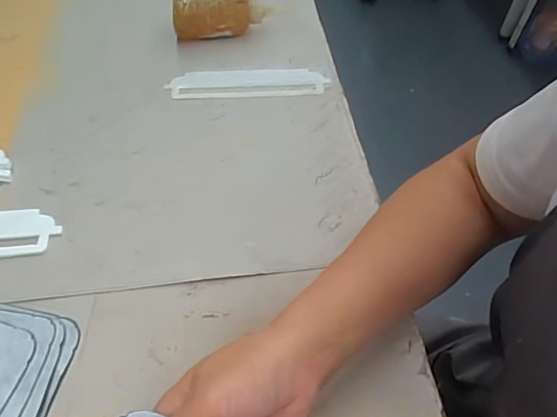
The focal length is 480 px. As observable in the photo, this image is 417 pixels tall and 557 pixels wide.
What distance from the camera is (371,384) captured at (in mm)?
345

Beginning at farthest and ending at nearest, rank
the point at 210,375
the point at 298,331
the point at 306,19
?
the point at 306,19
the point at 298,331
the point at 210,375

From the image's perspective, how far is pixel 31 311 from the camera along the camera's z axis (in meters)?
0.376

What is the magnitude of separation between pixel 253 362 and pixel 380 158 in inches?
74.08

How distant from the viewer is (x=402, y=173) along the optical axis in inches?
82.86

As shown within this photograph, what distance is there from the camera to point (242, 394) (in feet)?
0.793

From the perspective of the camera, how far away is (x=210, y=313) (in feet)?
1.253

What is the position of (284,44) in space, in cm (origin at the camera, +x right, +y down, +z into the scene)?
(0.7, -22.9, 67.7)

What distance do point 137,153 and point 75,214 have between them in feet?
0.315

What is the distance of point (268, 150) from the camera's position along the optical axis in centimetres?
49.5

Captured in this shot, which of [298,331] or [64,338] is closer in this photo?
[298,331]

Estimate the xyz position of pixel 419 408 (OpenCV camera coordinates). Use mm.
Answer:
(98, 140, 335)

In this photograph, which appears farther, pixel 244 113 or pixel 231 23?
pixel 231 23

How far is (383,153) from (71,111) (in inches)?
66.08

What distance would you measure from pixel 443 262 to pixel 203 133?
0.288m

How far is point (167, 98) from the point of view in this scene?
550 mm

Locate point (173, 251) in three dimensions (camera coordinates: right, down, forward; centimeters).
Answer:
(-9.3, 3.8, 41.6)

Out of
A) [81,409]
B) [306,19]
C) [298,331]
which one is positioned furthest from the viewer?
[306,19]

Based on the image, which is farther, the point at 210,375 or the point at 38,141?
the point at 38,141

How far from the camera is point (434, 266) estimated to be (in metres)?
0.344

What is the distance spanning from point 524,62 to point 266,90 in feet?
5.251

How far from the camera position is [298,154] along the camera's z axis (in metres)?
0.491
